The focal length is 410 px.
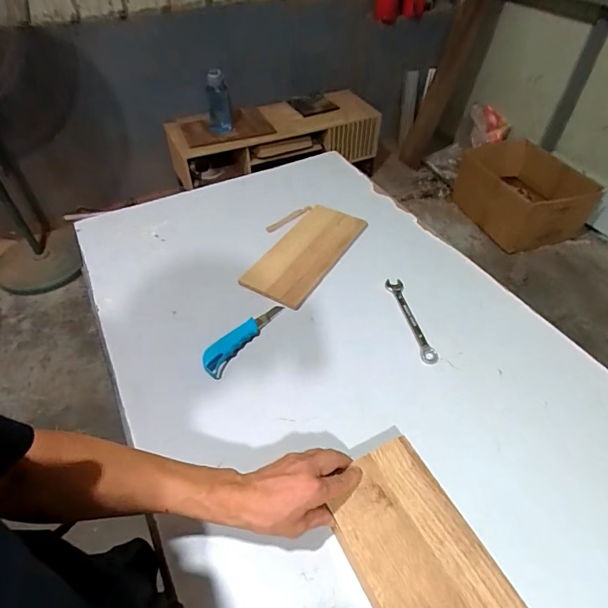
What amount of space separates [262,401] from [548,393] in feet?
1.448

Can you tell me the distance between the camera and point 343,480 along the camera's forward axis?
0.466m

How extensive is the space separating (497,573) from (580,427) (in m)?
0.279

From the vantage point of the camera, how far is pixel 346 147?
7.514 feet

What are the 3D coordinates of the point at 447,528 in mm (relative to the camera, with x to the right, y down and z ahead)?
(161, 252, 459)

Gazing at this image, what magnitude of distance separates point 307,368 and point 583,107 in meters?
2.311

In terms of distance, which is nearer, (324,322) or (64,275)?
(324,322)

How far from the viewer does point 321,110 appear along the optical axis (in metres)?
2.068

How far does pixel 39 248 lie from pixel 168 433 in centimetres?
216.0

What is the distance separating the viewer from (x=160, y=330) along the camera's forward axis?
2.361 feet

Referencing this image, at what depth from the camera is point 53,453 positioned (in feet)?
1.281

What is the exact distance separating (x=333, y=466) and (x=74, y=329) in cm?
192.5

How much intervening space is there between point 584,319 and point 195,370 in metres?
2.035

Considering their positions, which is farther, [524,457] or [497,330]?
[497,330]

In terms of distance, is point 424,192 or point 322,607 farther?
point 424,192

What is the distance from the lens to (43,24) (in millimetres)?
2043

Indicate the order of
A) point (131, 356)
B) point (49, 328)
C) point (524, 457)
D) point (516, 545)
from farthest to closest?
point (49, 328) > point (131, 356) > point (524, 457) > point (516, 545)

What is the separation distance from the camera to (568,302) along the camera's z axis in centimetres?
202.3

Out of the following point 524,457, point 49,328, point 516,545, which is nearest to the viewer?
point 516,545

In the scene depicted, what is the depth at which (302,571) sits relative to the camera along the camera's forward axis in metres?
0.469

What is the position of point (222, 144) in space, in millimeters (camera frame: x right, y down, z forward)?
(-382, -749, 1916)

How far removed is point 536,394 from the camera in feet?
2.075

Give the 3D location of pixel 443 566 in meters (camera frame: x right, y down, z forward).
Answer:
(0.148, 0.279, 0.432)
